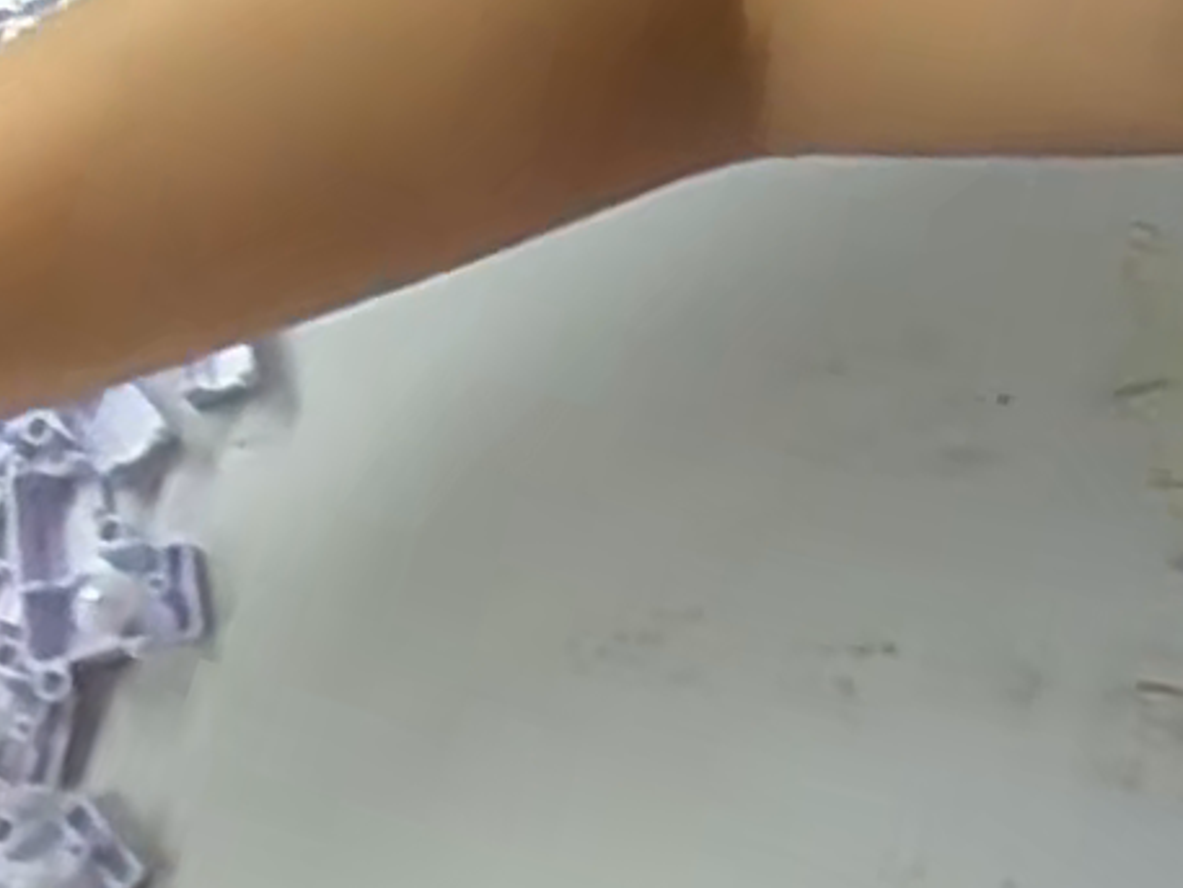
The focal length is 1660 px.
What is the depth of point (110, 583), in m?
0.346
